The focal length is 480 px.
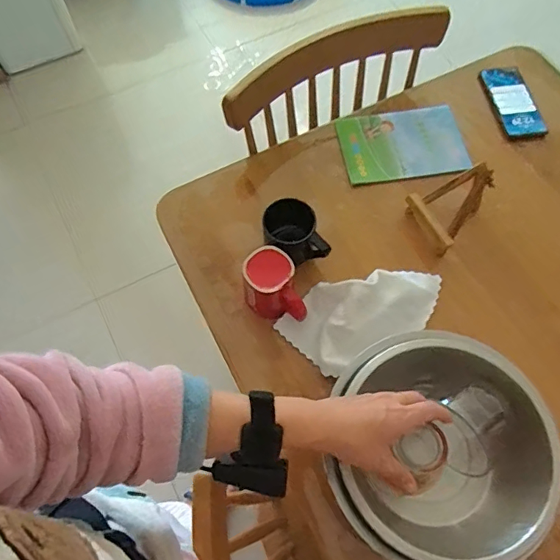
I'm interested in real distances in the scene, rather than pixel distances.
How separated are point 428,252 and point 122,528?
0.548 m

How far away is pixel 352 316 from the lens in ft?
2.133

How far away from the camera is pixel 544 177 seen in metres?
0.801

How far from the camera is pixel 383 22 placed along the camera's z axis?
77.5 centimetres

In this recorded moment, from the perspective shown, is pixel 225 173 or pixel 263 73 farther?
pixel 225 173

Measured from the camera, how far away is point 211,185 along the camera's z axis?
0.791 m

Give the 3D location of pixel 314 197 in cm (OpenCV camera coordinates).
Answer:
(5.6, -13.2, 76.5)

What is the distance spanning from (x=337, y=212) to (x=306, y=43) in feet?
0.891

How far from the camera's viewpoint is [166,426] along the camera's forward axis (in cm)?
37.6

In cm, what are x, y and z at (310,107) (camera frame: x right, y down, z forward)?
(5.3, -29.8, 82.8)

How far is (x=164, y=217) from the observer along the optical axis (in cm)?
74.7

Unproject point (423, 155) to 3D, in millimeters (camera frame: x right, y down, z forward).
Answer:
(240, -208, 800)

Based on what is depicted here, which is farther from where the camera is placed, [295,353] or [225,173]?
[225,173]

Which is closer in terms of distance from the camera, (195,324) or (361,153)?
(361,153)

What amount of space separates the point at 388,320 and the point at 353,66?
44.6cm

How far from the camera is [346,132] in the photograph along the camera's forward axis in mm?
819

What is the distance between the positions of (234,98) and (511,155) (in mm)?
480

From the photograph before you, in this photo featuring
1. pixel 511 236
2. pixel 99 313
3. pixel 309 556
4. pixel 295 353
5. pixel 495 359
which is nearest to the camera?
pixel 495 359

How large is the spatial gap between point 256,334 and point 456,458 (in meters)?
0.305

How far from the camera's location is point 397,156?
791 millimetres

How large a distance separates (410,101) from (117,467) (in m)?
0.772

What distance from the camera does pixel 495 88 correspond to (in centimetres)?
85.1

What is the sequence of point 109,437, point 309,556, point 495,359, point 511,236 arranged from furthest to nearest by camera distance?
point 309,556, point 511,236, point 495,359, point 109,437
